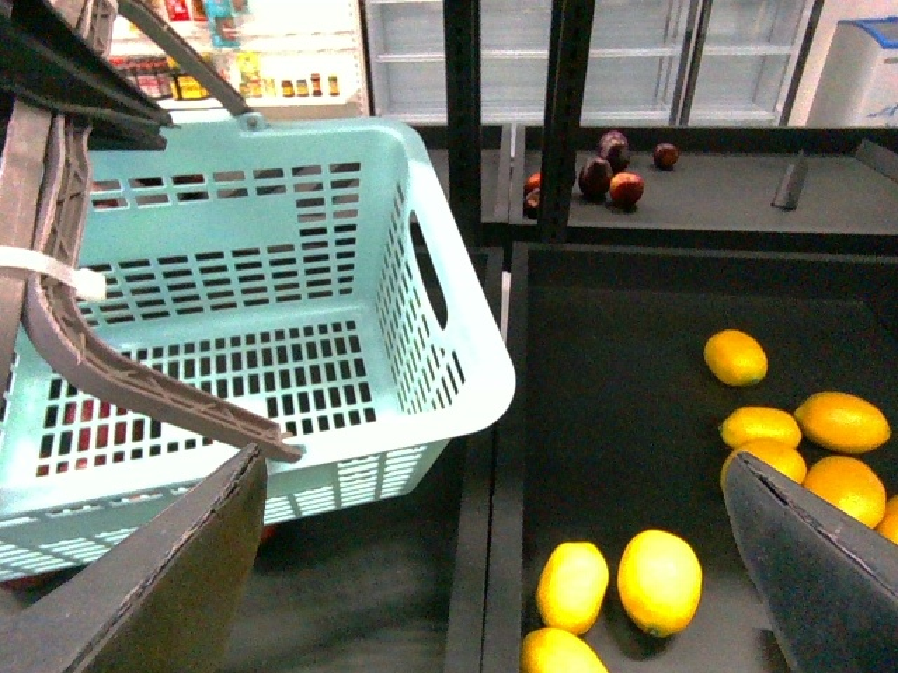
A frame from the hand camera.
How distant is the lemon at [660, 571] from the gripper fingertips? Measure in metres.
~0.428 m.
Please say if the small yellow fruit at [571, 585] is on the left or right of the tool.
Right.
how far forward must the claw go to be level with the small yellow fruit at [571, 585]
Measure in metres.
~0.223 m.
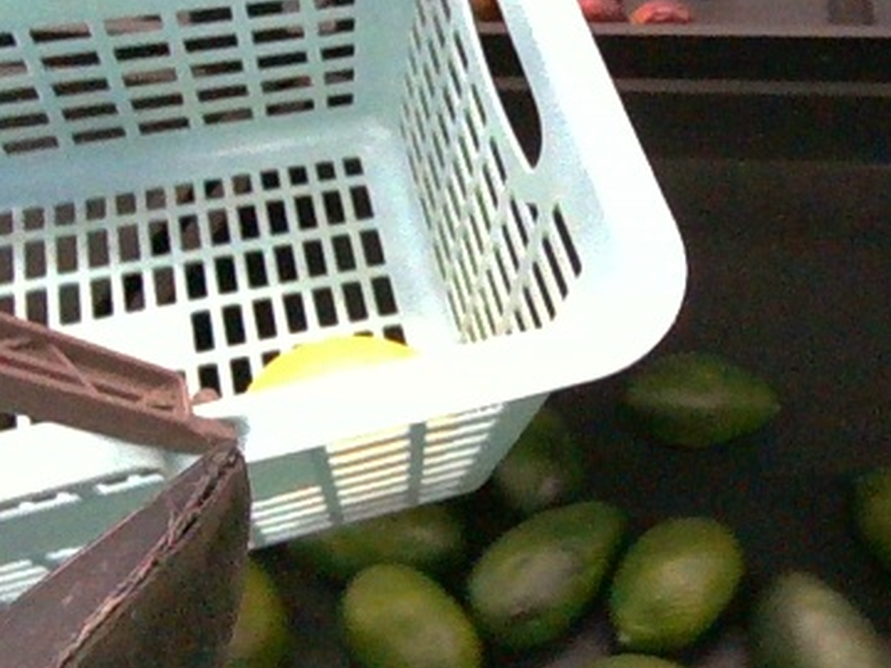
How distant is the fruit bin at [134, 75] from the gripper fingertips? Measure in metres.
~0.429 m.
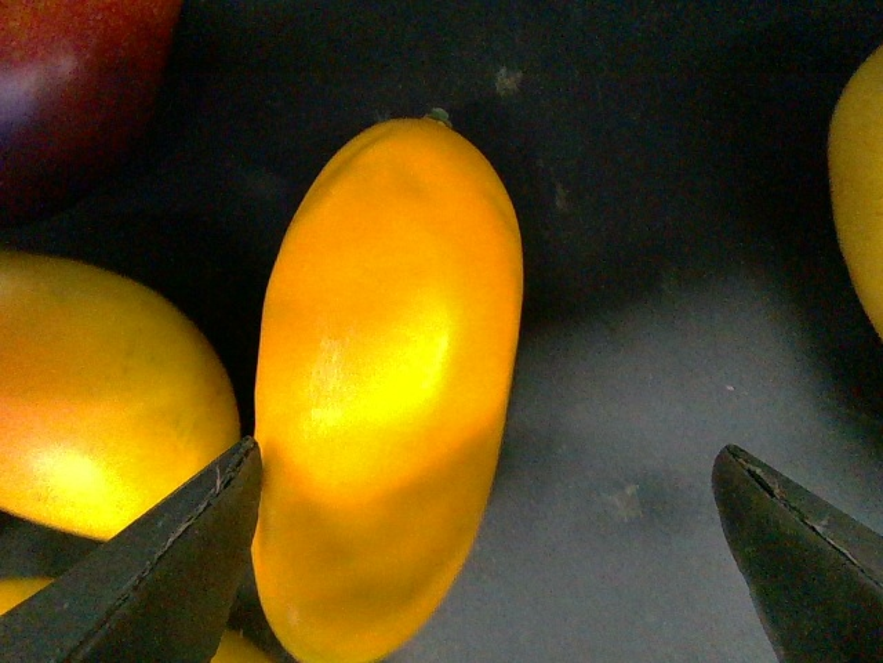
How distant is the fruit bin at [654, 137] from the gripper fingertips? Measure in metres.
~0.099 m.
